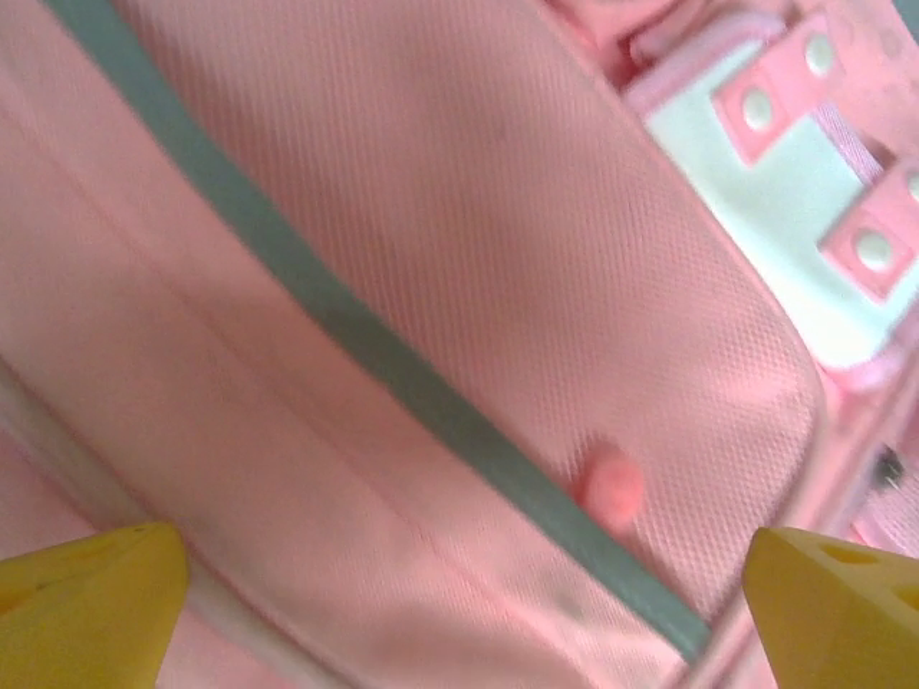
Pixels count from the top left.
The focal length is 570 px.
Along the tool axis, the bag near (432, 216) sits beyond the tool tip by 0.059m.
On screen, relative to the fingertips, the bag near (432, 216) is higher.
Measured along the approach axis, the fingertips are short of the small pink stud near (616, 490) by 0.036m.
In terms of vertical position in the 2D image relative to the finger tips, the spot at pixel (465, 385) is further up.
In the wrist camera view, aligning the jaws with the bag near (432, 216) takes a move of 0.007m to the left and 0.042m up.
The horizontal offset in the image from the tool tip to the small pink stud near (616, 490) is 0.036m to the right.
